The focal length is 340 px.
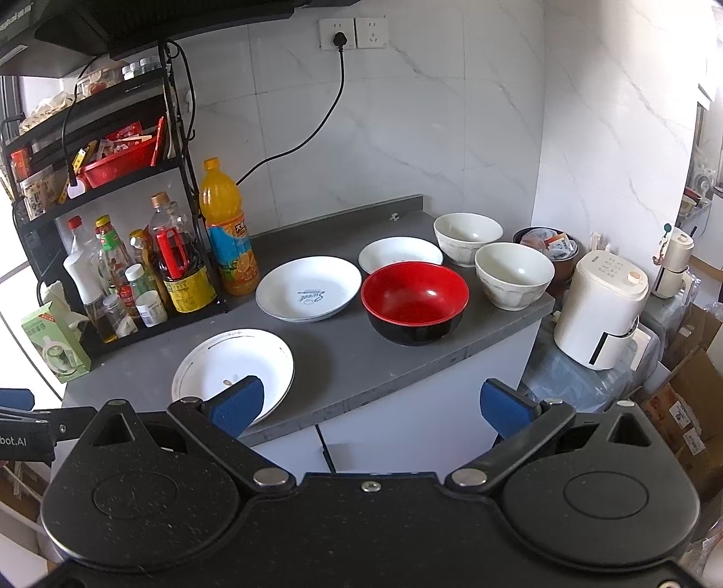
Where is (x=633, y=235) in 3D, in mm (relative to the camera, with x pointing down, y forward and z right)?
(-209, 832, 847)

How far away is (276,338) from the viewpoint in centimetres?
51.4

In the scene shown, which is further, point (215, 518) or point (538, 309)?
point (538, 309)

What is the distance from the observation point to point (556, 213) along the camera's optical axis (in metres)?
1.11

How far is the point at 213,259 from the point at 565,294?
100.7 cm

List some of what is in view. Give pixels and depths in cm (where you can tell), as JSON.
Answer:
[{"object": "green carton", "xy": [50, 339]}, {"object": "grey counter", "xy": [344, 362], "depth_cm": 51.3}, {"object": "orange juice bottle", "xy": [228, 231], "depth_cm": 58.1}, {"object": "black rack", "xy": [91, 136]}, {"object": "red-and-black bowl", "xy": [415, 301], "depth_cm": 57.6}, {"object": "smaller white plate", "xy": [400, 253]}]

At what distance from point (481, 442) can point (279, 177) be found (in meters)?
0.89

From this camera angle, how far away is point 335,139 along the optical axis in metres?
0.75

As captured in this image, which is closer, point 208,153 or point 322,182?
point 208,153

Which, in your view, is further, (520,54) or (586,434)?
(520,54)

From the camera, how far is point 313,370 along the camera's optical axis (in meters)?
0.50

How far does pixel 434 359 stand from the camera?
506 millimetres

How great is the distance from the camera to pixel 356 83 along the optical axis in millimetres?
691

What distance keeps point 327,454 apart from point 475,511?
21.37 inches

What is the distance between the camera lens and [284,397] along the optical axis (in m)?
0.46

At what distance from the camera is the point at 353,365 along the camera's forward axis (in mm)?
507

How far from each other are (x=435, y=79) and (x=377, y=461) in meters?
0.96

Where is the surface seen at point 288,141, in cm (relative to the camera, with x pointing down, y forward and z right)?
(-36.9, 70.4, -19.9)
